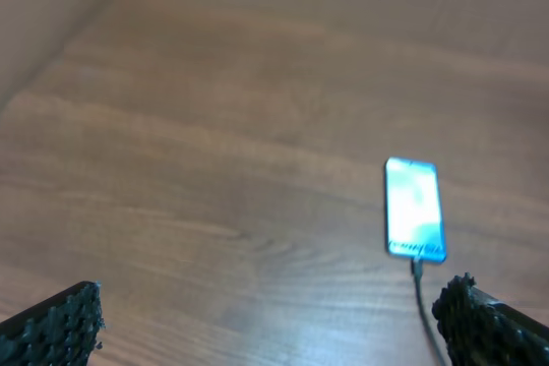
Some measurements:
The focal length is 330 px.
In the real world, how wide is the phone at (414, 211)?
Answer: 7.8 cm
